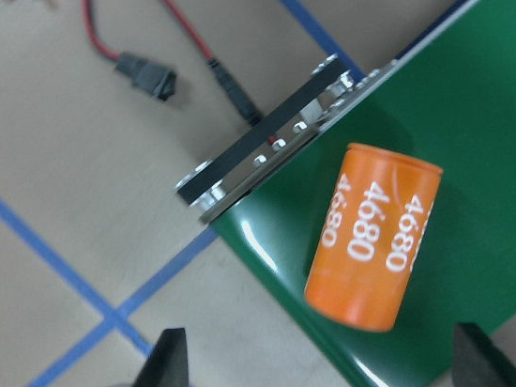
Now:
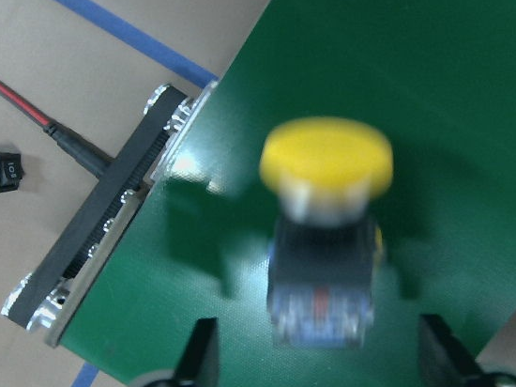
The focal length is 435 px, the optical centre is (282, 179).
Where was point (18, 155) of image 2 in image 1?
[175, 75]
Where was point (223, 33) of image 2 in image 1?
[370, 33]
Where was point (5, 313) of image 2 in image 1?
[178, 188]
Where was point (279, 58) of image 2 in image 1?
[447, 61]
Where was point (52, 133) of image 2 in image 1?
[213, 66]
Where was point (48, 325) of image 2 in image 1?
[206, 208]
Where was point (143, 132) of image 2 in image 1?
[314, 85]
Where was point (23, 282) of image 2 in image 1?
[199, 168]
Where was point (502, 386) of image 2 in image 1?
on the gripper
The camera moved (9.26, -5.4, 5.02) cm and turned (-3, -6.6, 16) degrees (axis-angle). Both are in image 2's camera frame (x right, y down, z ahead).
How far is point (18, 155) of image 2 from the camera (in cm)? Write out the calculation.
Match in image 1: (175, 75)
Lens distortion: small
With the camera's turn undone = (175, 75) rotated by (3, 6.6, -16) degrees = (198, 80)
Shift in x = 198 - 18 = 180 px
Pixels from centre = 198 - 282 = -84 px
Depth = (focal length * move right - pixels from centre * move ahead) / shift = (435 * 9.26 - (-84) * 5.02) / 180 = (4028.1 - (-421.68)) / 180 = 4449.78 / 180 = 24.7 cm
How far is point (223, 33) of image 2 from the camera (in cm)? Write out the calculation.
Match in image 1: (370, 33)
Lens distortion: small
With the camera's turn undone = (370, 33) rotated by (3, 6.6, -16) degrees = (376, -23)
Shift in x = 376 - 223 = 153 px
Pixels from centre = 376 - 282 = 94 px
Depth = (focal length * move right - pixels from centre * move ahead) / shift = (435 * 9.26 - 94 * 5.02) / 153 = (4028.1 - 471.88) / 153 = 3556.22 / 153 = 23.2 cm
